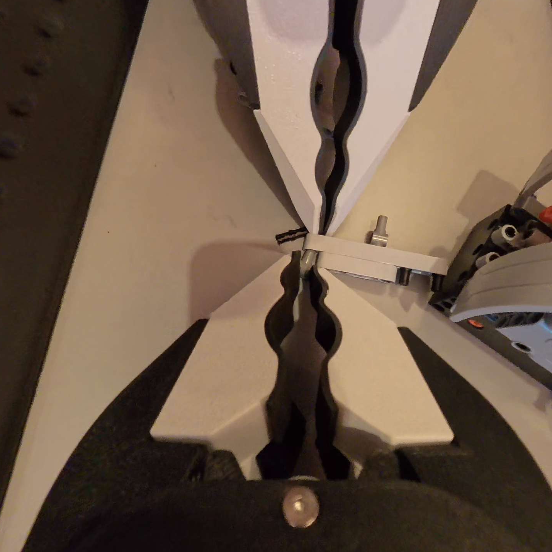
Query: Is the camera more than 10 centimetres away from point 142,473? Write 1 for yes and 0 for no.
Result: 0
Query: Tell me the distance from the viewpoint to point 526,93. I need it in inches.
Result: Approximately 7 inches.
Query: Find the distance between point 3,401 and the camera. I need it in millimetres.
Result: Approximately 129 millimetres.
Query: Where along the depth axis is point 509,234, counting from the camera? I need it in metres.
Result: Approximately 0.13 metres.
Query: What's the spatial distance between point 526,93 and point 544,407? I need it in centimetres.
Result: Approximately 19 centimetres.
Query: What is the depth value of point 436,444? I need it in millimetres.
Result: Approximately 58 millimetres.
